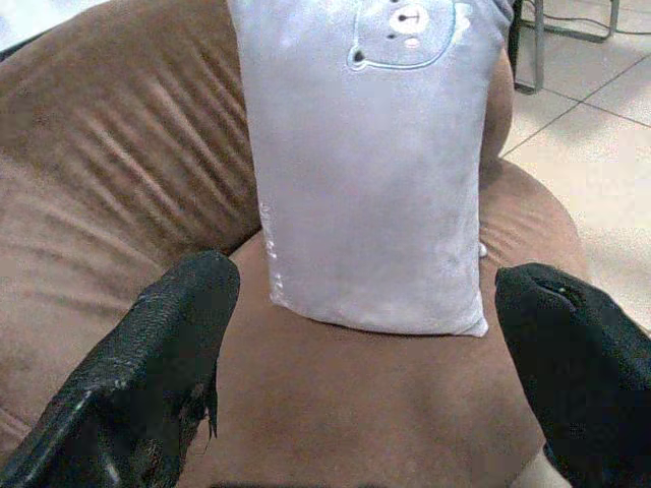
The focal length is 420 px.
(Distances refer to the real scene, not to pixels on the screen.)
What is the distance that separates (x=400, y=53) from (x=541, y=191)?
43.3 centimetres

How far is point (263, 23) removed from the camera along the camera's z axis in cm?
36.0

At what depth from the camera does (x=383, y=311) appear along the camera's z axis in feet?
1.58

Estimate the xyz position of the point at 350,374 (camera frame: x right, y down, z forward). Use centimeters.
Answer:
(2.2, 15.6, 50.1)

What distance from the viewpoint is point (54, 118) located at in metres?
0.53

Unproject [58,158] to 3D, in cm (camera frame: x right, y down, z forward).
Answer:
(-35.1, -11.2, 52.5)

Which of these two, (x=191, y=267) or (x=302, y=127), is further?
(x=302, y=127)

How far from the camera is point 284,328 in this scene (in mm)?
569

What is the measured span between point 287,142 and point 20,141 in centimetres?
36.2

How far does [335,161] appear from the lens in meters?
0.38

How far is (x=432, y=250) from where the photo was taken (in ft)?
1.39

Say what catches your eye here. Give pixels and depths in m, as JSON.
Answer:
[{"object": "pillow", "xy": [371, 172], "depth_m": 0.378}]

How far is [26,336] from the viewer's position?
42.9cm

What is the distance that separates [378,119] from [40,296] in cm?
41.9

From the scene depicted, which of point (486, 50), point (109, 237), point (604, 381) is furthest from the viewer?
point (109, 237)

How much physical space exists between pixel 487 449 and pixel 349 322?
0.20 metres

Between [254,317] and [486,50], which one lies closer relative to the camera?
[486,50]

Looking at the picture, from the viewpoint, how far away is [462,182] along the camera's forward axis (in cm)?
39.2
